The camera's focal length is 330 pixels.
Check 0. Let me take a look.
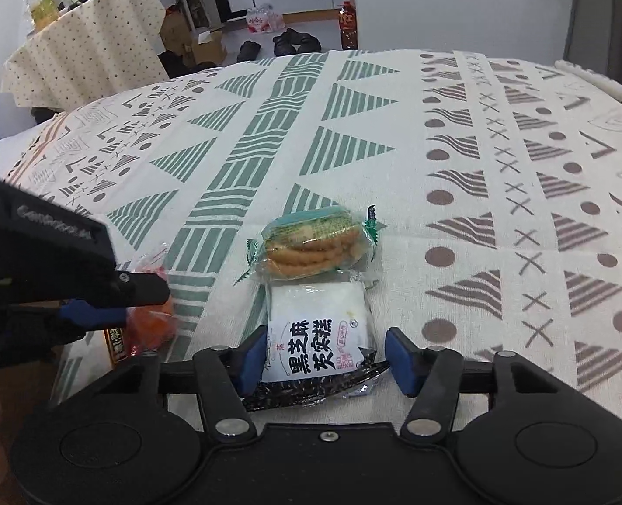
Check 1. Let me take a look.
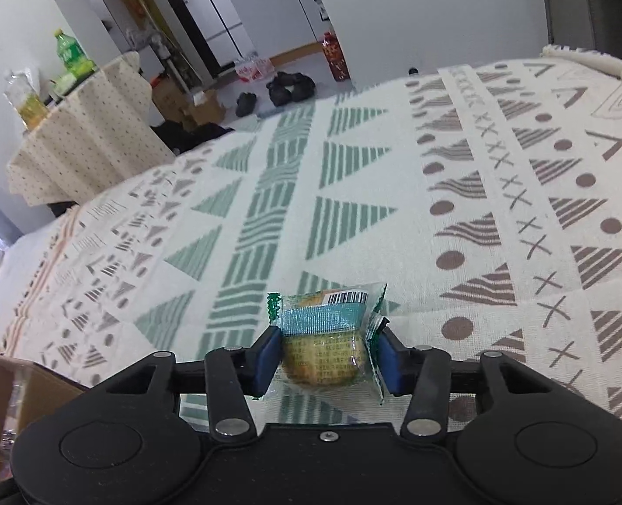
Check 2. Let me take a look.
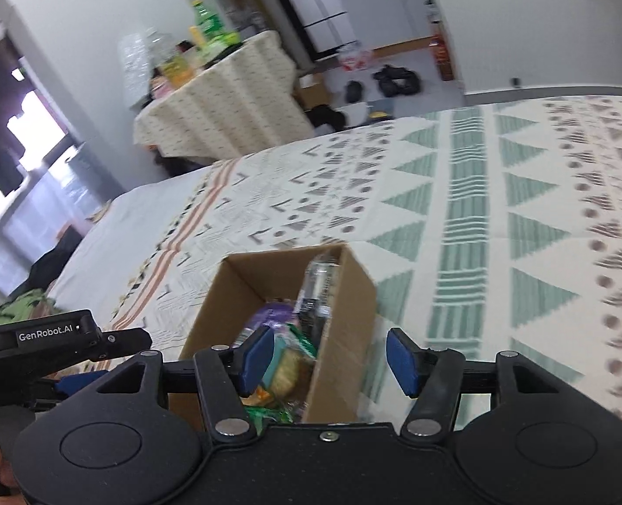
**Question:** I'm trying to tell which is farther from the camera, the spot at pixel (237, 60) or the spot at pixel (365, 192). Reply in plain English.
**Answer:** The spot at pixel (237, 60).

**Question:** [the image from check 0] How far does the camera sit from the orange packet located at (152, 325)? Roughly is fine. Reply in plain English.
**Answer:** 15cm.

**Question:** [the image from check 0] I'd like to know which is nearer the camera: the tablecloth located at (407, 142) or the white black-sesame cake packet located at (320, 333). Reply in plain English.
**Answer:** The white black-sesame cake packet, by the look of it.

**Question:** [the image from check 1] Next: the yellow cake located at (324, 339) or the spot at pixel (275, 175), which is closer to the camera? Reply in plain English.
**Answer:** The nearer one is the yellow cake located at (324, 339).

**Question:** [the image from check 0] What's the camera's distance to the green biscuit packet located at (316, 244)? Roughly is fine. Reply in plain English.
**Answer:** Looks like 16cm.

